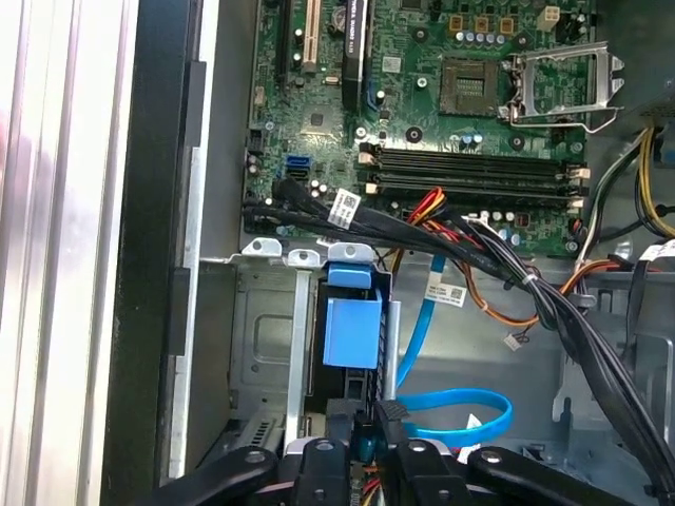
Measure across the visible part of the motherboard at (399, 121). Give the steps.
Actual span ≈ 24.0 cm
Edge pixels: (250, 116), (582, 129)
Span in the image = √((582 − 250)² + (129 − 116)²) = 332 px
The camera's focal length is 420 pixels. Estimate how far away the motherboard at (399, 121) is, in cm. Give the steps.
Depth = focal length × actual span ÷ span in the image = 420 × 24.0 ÷ 332 = 30.4 cm
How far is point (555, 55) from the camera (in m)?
0.292
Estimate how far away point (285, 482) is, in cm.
10.2
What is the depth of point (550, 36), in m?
0.304
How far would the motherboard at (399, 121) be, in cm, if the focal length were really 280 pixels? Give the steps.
Depth = focal length × actual span ÷ span in the image = 280 × 24.0 ÷ 332 = 20.2 cm
